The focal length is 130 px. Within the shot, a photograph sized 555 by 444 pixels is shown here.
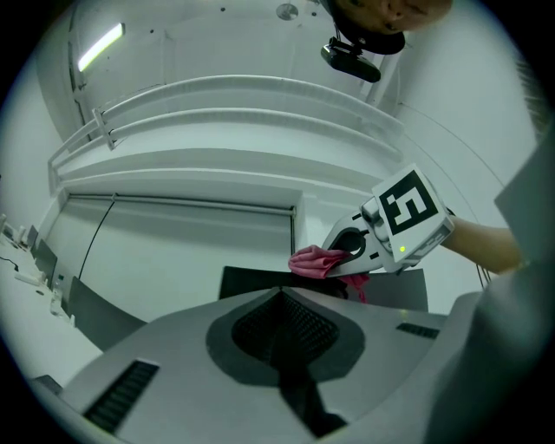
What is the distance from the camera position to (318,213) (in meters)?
0.738

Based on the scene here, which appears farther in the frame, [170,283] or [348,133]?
[348,133]

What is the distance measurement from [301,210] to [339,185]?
1.421 ft

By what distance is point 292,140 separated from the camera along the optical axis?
89.5 cm

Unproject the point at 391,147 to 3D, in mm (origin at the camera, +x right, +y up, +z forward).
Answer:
(835, 548, 704)

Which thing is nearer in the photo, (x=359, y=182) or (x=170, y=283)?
(x=170, y=283)

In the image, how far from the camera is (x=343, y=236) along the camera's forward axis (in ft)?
0.646

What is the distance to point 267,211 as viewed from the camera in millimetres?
915

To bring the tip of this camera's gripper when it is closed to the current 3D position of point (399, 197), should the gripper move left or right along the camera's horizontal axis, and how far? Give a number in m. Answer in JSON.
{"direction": "right", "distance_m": 0.121}

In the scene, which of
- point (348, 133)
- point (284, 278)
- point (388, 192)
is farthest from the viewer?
point (348, 133)

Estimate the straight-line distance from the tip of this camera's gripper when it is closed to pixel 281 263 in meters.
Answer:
0.665

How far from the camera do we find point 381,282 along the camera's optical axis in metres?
0.228

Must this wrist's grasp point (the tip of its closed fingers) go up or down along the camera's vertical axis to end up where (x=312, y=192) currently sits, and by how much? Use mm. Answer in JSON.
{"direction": "up", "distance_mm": 245}

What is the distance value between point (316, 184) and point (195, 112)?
905 millimetres

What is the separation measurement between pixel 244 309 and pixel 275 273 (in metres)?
0.127

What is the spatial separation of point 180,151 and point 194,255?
0.739m

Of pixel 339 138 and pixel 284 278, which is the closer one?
pixel 284 278

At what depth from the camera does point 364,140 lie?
2.267 ft

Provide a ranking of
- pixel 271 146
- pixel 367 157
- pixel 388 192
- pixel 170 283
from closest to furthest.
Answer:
pixel 388 192 < pixel 170 283 < pixel 271 146 < pixel 367 157

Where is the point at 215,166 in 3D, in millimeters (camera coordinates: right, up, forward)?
(-453, 404, 860)

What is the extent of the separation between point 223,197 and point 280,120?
0.612 m

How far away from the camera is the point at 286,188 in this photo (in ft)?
2.655

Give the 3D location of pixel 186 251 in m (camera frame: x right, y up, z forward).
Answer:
(-0.553, -0.179, 0.686)

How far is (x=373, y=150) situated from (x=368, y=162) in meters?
0.349

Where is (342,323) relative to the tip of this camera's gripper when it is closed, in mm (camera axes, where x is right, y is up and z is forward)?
(24, 2, -58)

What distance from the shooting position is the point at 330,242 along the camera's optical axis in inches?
8.24

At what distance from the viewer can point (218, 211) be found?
87.1cm
